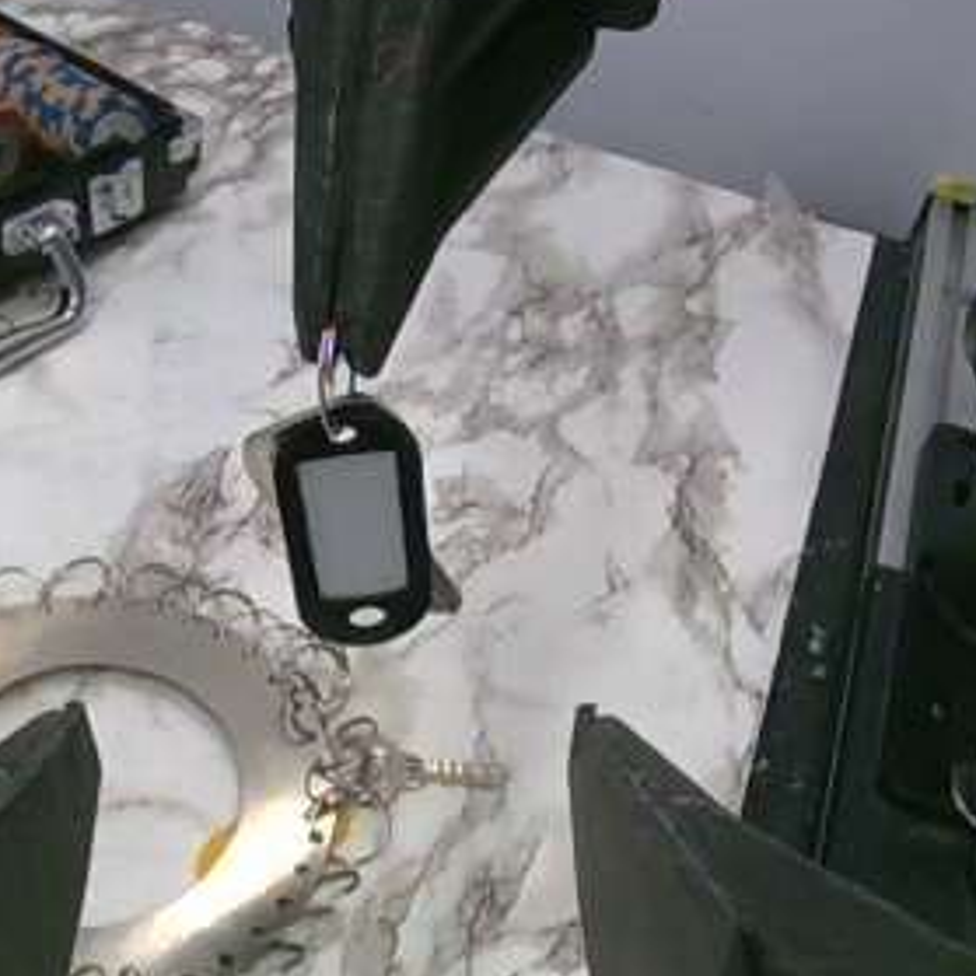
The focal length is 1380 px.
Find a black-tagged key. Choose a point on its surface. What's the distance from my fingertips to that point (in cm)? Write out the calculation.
Where the fingertips would meet: pixel (328, 752), depth ≈ 14.9 cm
Black-tagged key: pixel (351, 477), depth ≈ 18.7 cm
Ahead = object depth - fingertip depth = 18.7 - 14.9 = 3.8 cm
Right of the fingertips ≈ 0.1 cm
Down from the fingertips ≈ -3.3 cm
Total distance = √(ahead² + right² + down²) = √(3.8² + 0.1² + (-3.3)²) = 5.0 cm
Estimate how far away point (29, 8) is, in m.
0.71
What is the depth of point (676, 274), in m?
0.62
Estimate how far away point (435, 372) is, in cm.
54.5
